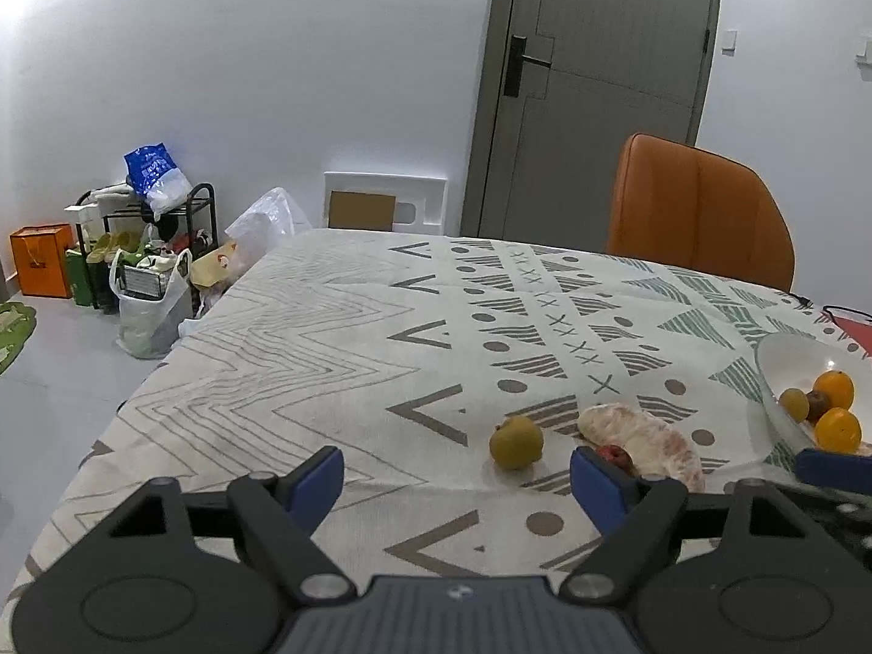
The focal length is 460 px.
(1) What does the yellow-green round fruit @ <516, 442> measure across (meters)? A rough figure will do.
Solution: ~0.03 m
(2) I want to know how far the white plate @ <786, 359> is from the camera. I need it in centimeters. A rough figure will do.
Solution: ~32 cm
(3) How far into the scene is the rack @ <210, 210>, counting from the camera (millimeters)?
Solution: ~1557 mm
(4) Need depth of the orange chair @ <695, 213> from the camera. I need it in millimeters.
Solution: ~767 mm
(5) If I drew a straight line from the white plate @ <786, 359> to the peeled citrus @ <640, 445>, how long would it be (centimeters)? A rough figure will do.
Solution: ~20 cm
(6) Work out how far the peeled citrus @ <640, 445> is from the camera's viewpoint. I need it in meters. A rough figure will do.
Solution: ~0.23 m
